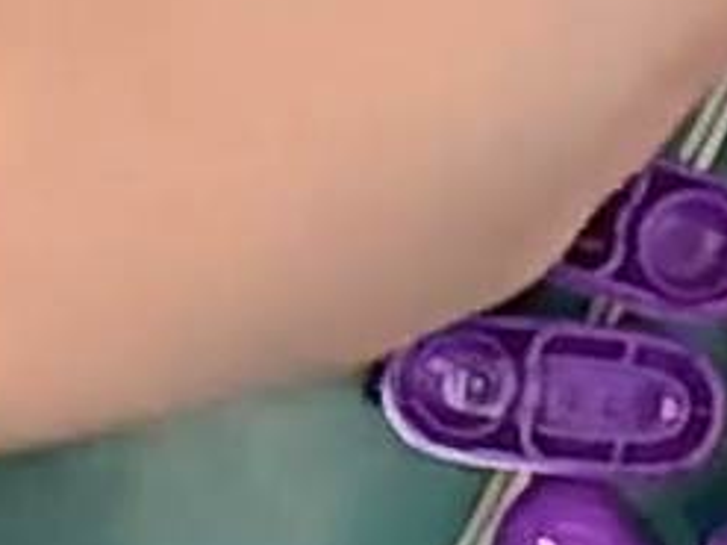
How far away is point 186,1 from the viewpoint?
0.161 m

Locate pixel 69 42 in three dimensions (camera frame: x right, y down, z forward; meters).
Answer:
(-0.021, -0.016, 0.159)

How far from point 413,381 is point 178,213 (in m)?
0.080

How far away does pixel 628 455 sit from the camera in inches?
9.50

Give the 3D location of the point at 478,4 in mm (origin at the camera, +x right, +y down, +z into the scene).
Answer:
(8, -19, 166)

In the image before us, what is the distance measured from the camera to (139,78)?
0.161 metres

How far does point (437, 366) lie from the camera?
0.238 meters

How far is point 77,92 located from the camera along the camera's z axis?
6.28 inches

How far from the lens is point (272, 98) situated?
16.4cm

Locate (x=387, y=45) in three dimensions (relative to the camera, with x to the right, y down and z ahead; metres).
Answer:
(0.002, -0.016, 0.165)

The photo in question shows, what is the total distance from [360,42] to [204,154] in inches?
0.54

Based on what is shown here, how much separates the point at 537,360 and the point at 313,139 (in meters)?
0.079

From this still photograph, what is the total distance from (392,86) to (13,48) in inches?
1.09

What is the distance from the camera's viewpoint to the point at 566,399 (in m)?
0.239

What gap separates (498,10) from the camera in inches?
6.53

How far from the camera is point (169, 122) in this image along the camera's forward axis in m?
0.162
